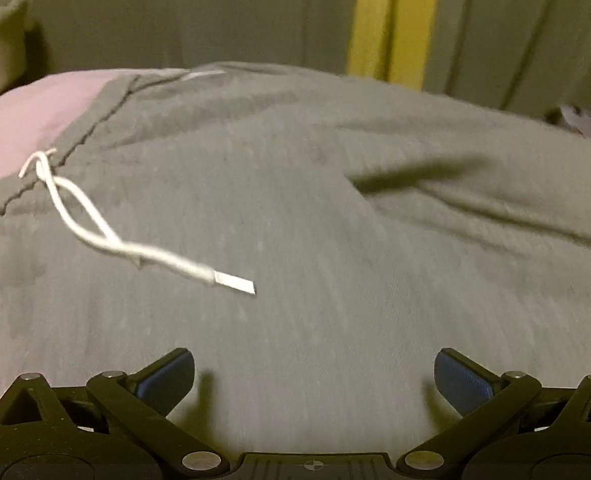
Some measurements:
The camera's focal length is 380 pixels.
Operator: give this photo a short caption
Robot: gripper above grey fabric with white drawstring
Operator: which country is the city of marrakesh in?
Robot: marrakesh is in morocco.
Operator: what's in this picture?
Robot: a robot gripper is poised over a piece of grey fabric that has a white drawstring lying on it, with something pink at the left and a yellow strip in the background.
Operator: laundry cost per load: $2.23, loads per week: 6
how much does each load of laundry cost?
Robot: each load costs $2.23.
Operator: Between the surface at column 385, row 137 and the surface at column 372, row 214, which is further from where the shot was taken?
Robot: surface at column 385, row 137
